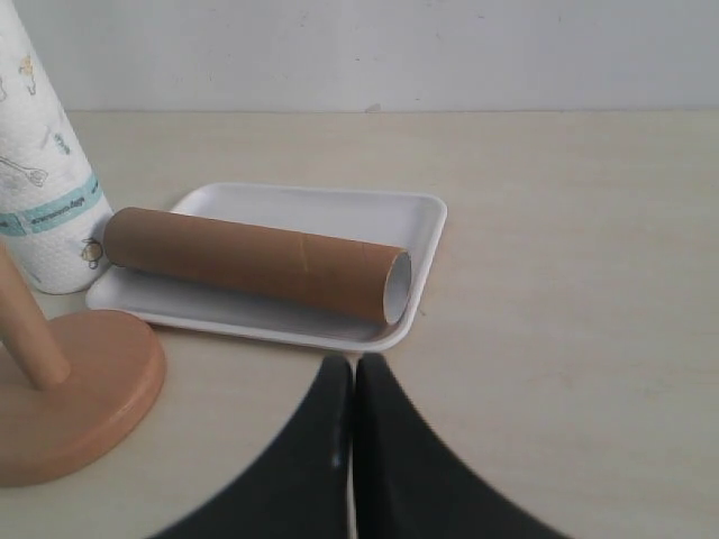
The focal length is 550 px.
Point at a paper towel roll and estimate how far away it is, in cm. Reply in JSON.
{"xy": [56, 212], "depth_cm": 44.0}
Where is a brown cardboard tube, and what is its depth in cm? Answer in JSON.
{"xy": [361, 280], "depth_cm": 35.3}
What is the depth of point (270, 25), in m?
0.684
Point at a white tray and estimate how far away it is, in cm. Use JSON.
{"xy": [402, 219], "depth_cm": 49.3}
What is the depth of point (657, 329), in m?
0.357
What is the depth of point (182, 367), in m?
0.383
